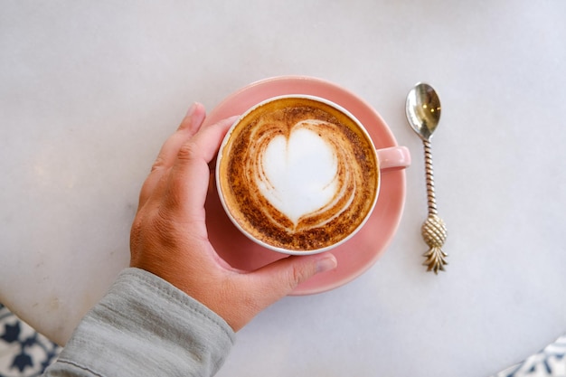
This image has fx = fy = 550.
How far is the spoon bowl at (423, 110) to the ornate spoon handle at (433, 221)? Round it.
The distance is about 8 centimeters.
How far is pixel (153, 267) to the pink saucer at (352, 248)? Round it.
The distance is about 13 centimeters.
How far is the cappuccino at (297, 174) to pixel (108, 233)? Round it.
The distance is about 15 centimeters.
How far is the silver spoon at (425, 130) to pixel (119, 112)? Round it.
The distance is about 22 centimeters.
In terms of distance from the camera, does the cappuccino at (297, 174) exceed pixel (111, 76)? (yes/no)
no
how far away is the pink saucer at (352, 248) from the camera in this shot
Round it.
The pink saucer at (352, 248) sits about 36 centimeters away.
